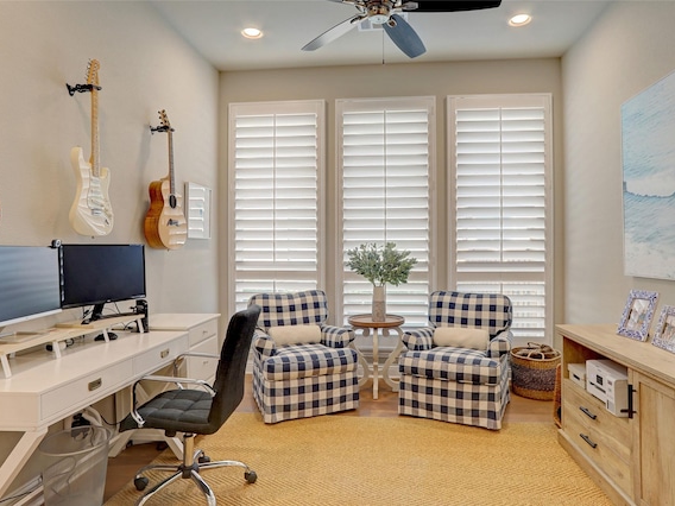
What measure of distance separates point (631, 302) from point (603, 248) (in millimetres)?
971

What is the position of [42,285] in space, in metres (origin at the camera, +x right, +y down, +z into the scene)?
(-1.39, 0.15, 2.05)

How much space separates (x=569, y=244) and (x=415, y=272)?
4.78 ft

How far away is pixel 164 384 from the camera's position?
2704 mm

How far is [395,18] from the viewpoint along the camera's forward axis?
240 centimetres

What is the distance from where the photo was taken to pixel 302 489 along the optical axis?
2.26 metres

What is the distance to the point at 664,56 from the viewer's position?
2448 mm

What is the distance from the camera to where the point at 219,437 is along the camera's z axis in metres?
2.90

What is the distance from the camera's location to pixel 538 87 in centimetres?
405

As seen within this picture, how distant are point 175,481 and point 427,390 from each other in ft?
5.76

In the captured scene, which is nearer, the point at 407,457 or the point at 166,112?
the point at 407,457

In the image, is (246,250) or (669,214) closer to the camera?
(669,214)

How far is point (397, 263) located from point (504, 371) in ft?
4.01

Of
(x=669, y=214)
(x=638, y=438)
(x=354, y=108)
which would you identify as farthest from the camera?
(x=354, y=108)

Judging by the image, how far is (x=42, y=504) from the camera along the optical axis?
2185 millimetres

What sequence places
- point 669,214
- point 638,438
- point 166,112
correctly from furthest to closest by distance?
point 166,112 > point 669,214 > point 638,438

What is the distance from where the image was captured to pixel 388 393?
373 centimetres

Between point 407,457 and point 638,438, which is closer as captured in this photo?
point 638,438

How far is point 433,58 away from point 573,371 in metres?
3.09

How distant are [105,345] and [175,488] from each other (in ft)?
2.81

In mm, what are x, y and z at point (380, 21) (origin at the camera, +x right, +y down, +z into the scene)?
(248, -1310, 2388)

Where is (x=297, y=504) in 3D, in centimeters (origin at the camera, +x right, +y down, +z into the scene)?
(-20, 127, 214)

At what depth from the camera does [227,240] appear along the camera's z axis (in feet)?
14.6
